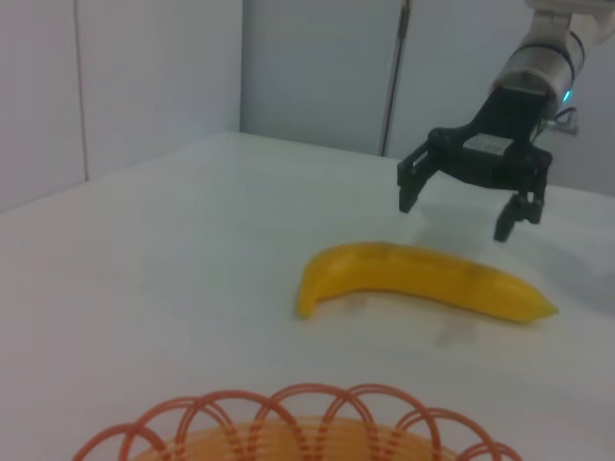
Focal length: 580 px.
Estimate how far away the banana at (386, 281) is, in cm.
43.8
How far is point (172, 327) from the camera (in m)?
0.400
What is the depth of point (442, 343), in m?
0.406
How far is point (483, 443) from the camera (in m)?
0.308
